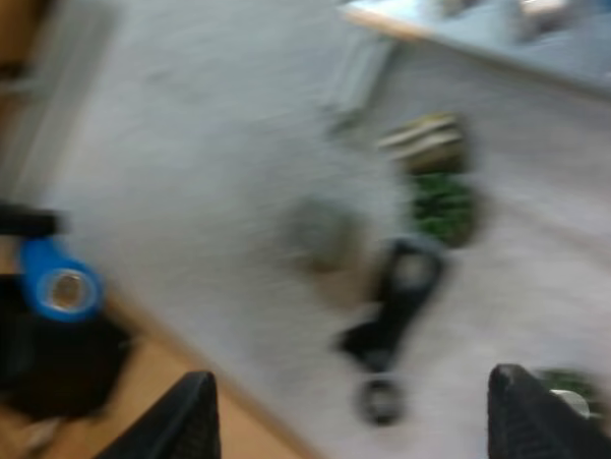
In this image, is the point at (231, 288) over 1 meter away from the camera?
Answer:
No.
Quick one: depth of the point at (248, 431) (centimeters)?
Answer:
45.6
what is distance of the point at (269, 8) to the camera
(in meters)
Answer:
0.526
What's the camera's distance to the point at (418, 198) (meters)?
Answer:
0.379
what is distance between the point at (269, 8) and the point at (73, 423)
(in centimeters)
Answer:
39.7
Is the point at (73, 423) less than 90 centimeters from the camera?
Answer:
Yes.
